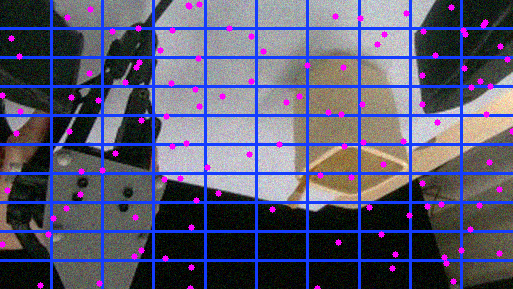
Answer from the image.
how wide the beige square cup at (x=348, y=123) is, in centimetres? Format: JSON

{"estimate_cm": 9.8}

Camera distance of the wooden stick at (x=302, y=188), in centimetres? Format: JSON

{"estimate_cm": 32.3}

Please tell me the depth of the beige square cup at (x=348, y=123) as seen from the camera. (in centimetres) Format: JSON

{"estimate_cm": 29.6}

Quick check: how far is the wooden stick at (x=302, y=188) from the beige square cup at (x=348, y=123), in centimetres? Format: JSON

{"estimate_cm": 7.4}

